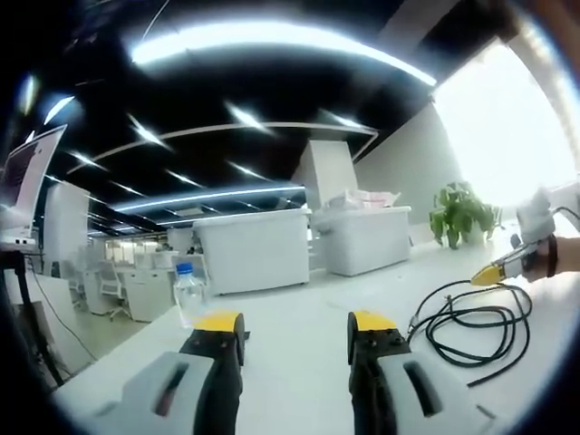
range to the white table at 300,304 (cm) = 46
nearer of the surface at 168,236 and the surface at 304,120 = surface at 304,120
